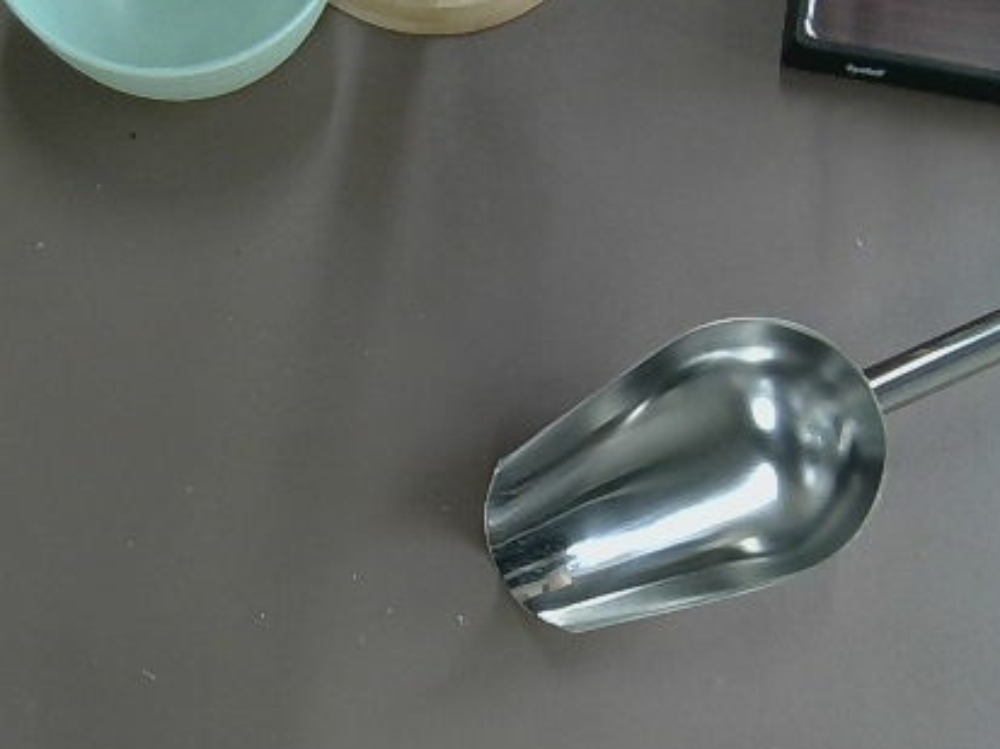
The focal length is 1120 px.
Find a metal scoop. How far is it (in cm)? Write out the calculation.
Pixel: (717, 469)
Endpoints: (749, 319), (855, 531)
Size in the image = √((855 - 749)² + (531 - 319)²) = 237 px
Physical size ≈ 8.6 cm
Depth = focal length · physical size / size in the image = 1120 · 8.6 / 237 = 40.6 cm
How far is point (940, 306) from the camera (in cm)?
46.1
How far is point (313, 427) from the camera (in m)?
0.440
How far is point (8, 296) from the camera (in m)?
0.442
